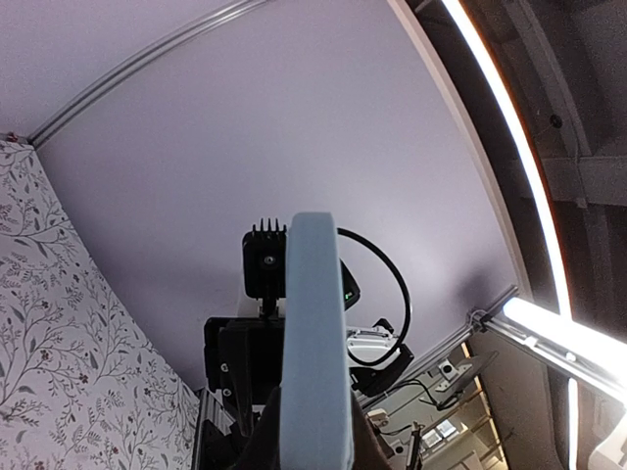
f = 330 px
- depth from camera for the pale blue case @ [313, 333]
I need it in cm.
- 6.7cm.
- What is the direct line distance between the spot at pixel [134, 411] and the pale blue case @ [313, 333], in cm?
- 55.8cm.
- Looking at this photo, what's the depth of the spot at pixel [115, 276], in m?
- 0.658m.
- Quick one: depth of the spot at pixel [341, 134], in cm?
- 74.4cm.
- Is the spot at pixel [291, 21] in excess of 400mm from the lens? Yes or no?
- Yes.
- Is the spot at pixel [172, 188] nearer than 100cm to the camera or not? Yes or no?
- Yes.
